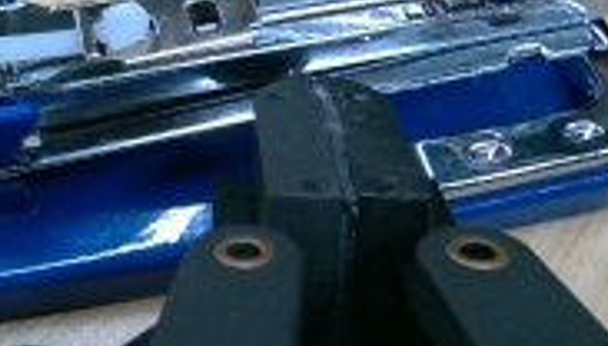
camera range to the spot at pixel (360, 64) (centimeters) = 10.8
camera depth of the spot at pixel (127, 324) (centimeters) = 10.9
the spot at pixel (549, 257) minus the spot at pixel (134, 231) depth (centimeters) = 2.2
